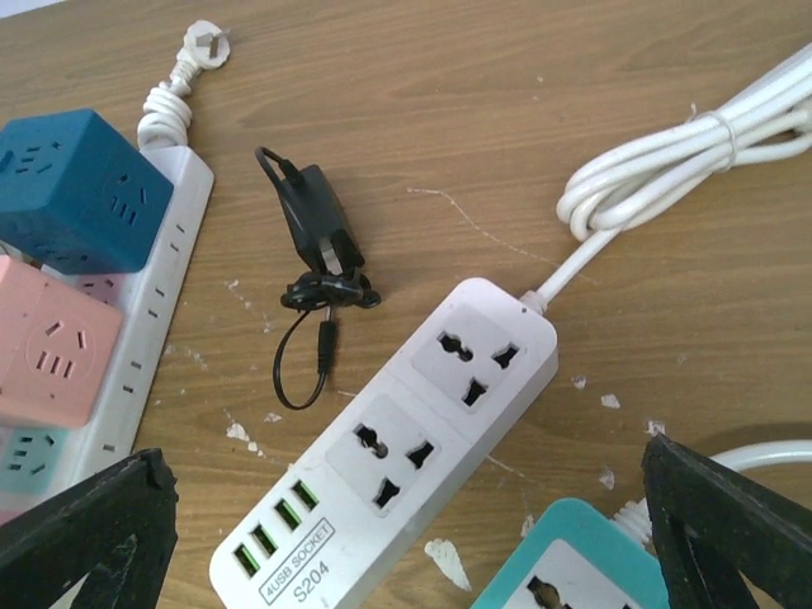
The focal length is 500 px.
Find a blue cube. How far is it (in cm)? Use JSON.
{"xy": [83, 184], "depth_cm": 22.6}
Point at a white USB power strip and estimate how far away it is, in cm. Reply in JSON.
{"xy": [393, 457], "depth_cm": 18.6}
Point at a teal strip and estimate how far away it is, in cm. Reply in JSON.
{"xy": [596, 571], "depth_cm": 15.4}
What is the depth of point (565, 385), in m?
0.21
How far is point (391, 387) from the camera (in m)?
0.20
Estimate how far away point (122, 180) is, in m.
0.25
